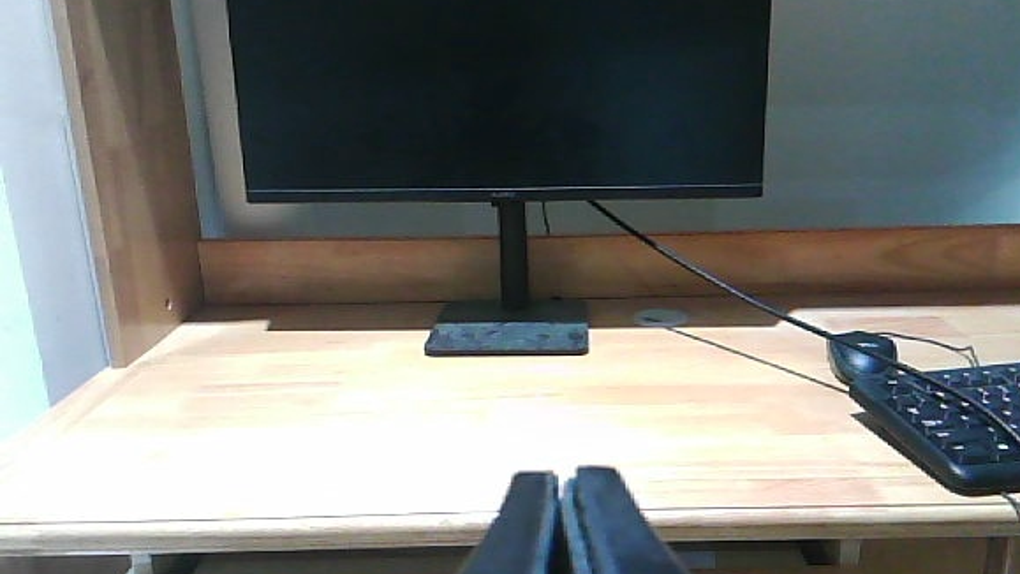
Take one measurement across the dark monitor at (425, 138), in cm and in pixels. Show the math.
Actual span ≈ 53.0 cm
Opposite edges: (240, 138), (763, 138)
Span in the image = 763 − 240 = 523 px
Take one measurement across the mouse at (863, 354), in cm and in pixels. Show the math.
Actual span ≈ 6.2 cm
Opposite edges: (831, 362), (896, 346)
Span in the image = √((896 − 831)² + (362 − 346)²) = 67 px
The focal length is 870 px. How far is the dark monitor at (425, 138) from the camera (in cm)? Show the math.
Distance from the camera = focal length × actual span / span in the image = 870 × 53.0 / 523 = 88.2 cm
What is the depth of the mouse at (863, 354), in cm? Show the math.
Distance from the camera = focal length × actual span / span in the image = 870 × 6.2 / 67 = 80.5 cm
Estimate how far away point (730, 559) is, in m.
0.656
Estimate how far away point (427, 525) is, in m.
0.604
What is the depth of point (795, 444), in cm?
70.4
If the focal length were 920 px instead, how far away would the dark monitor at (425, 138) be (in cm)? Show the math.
Distance from the camera = focal length × actual span / span in the image = 920 × 53.0 / 523 = 93.2 cm
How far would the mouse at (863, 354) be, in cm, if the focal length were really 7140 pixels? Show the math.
Distance from the camera = focal length × actual span / span in the image = 7140 × 6.2 / 67 = 660.7 cm
